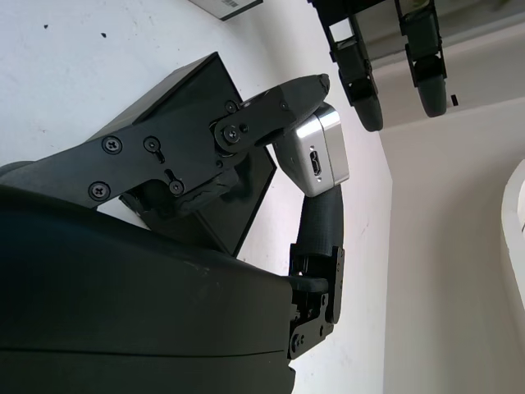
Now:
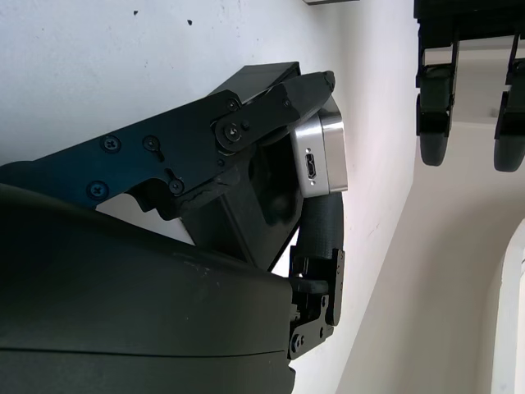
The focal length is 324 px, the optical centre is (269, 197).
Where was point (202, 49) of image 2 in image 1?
[123, 58]
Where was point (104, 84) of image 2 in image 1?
[28, 89]
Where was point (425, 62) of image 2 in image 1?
[333, 39]
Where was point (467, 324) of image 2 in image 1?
[490, 301]
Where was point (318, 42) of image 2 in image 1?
[243, 51]
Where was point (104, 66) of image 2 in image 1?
[24, 73]
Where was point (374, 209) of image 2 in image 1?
[357, 207]
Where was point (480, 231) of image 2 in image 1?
[471, 208]
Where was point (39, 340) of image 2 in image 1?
on the gripper
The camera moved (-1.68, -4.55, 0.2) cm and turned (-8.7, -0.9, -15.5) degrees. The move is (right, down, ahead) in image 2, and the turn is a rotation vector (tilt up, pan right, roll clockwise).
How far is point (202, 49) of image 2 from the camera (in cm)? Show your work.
Same point in image 1: (123, 58)
Lens distortion: small
Without the rotation = (123, 58) rotated by (8.7, 0.9, 15.5) degrees = (169, -41)
Parallax in y = -41 - 49 = -90 px
Pixels from centre = -41 - 197 = -238 px
Depth = (focal length · move down - pixels from centre · move ahead) / parallax = (324 · (-4.55) - (-238) · 0.2) / (-90) = (-1474.2 - (-47.6)) / (-90) = -1426.6 / (-90) = 15.9 cm
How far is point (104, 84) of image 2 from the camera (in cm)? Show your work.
Same point in image 1: (28, 89)
Lens distortion: small
Without the rotation = (28, 89) rotated by (8.7, 0.9, 15.5) degrees = (64, -33)
Parallax in y = -33 - 84 = -117 px
Pixels from centre = -33 - 197 = -230 px
Depth = (focal length · move down - pixels from centre · move ahead) / parallax = (324 · (-4.55) - (-230) · 0.2) / (-117) = (-1474.2 - (-46)) / (-117) = -1428.2 / (-117) = 12.2 cm
